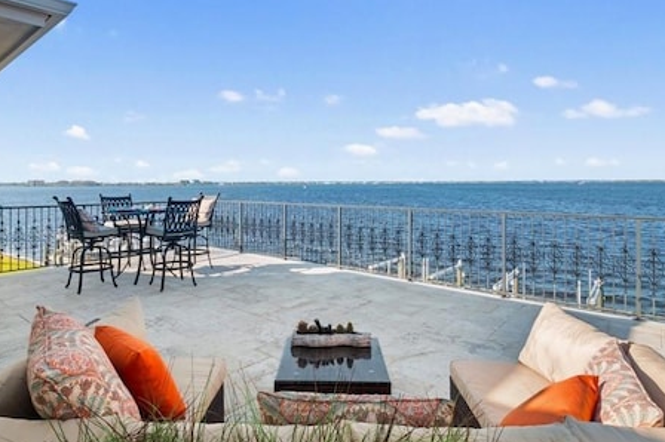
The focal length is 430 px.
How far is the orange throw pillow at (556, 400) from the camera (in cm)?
134.5
